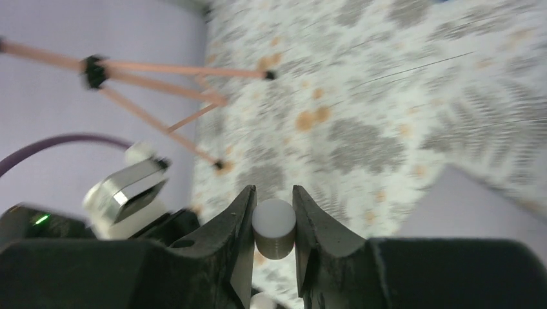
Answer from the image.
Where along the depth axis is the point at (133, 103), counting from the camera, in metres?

0.723 m

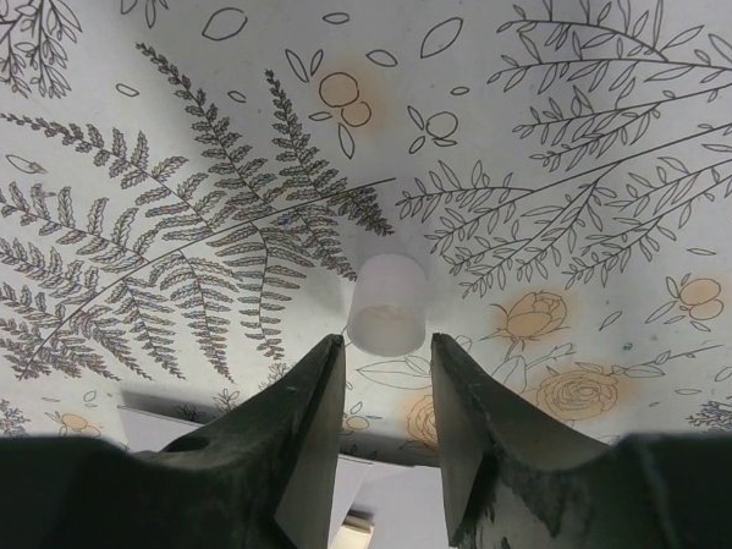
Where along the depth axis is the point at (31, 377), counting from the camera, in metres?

0.199 m

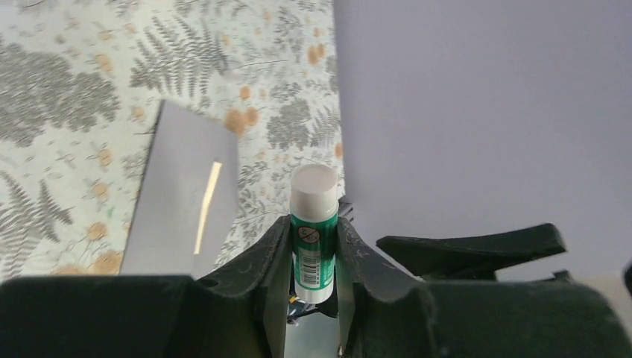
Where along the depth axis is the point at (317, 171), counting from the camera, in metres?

0.124 m

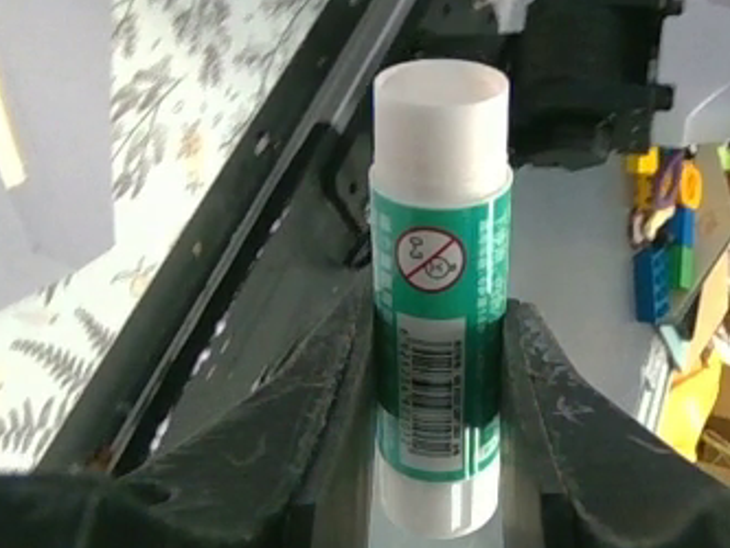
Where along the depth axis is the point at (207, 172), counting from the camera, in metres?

0.414 m

